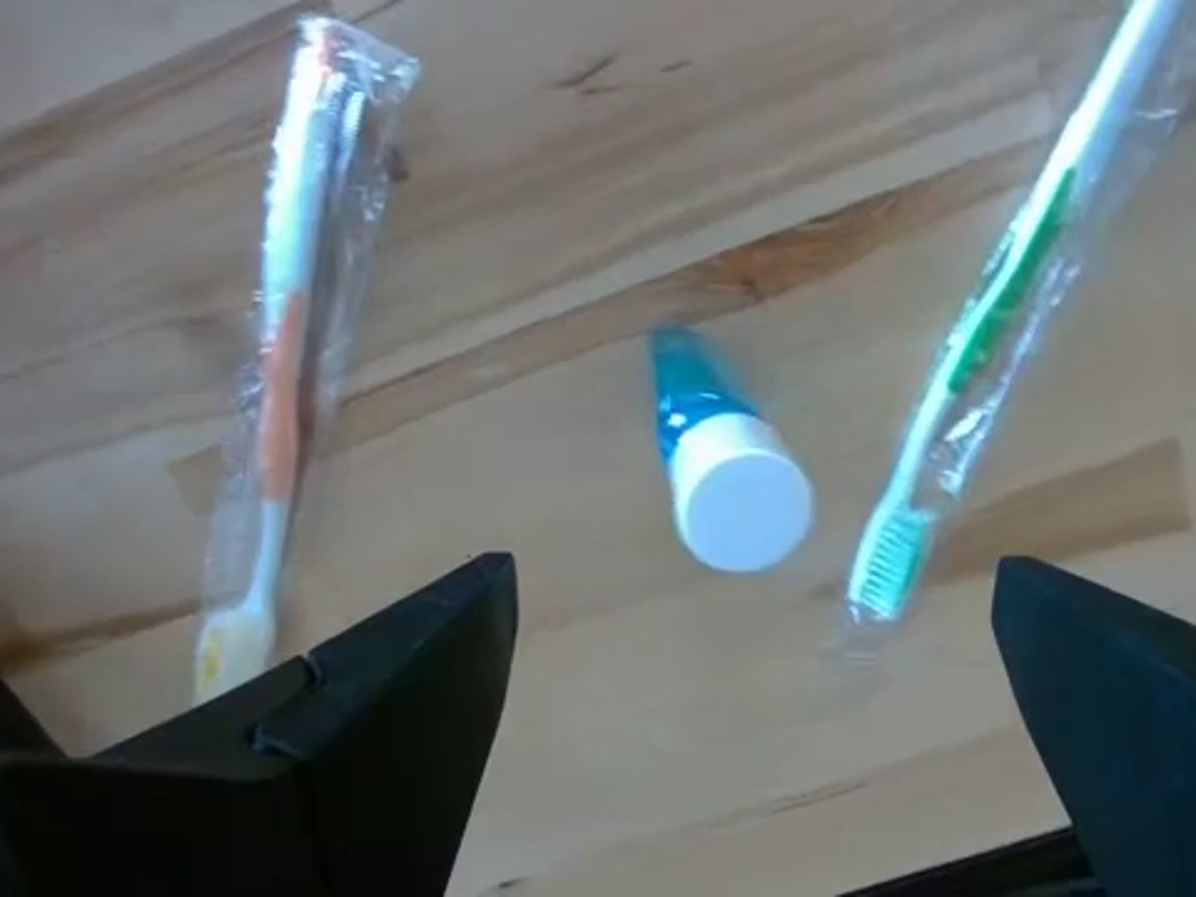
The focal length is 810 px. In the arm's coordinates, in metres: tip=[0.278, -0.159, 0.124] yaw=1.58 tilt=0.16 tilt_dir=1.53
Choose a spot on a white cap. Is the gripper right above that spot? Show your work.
White cap: at (721, 479)
Going straight down, the gripper lands at: (713, 520)
Gap right in the image ≈ 0.001 m
Gap up in the image ≈ 0.007 m
Image right, in the arm's axes = (cos(yaw), sin(yaw)) = (cos(1.58), sin(1.58)) = (-0.009, 1.000)
Image up, in the arm's axes = (-sin(yaw), cos(yaw)) = (-1.000, -0.009)
Move = gap right × image right + gap up × image up = 0.001 × (-0.009, 1.000) + 0.007 × (-1.000, -0.009) = (-0.007, 0.001) m
Target = tip + move = (0.278, -0.159) + (-0.007, 0.001) = (0.271, -0.158) m
Length of the move = √((-0.007)² + 0.001²) = 0.007 m
Lined up (within 0.02 m)? 0.007 < 0.02, so yes
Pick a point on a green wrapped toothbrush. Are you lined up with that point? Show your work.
Green wrapped toothbrush: at (1007, 297)
Going straight down, the gripper lands at: (713, 520)
Gap right in the image ≈ 0.090 m
Gap up in the image ≈ 0.021 m
Image right, in the arm's axes = (cos(yaw), sin(yaw)) = (cos(1.58), sin(1.58)) = (-0.009, 1.000)
Image up, in the arm's axes = (-sin(yaw), cos(yaw)) = (-1.000, -0.009)
Move = gap right × image right + gap up × image up = 0.090 × (-0.009, 1.000) + 0.021 × (-1.000, -0.009) = (-0.022, 0.090) m
Target = tip + move = (0.278, -0.159) + (-0.022, 0.090) = (0.256, -0.069) m
Length of the move = √((-0.022)² + 0.090²) = 0.093 m
Lined up (within 0.02 m)? 0.093 ≥ 0.02, so no
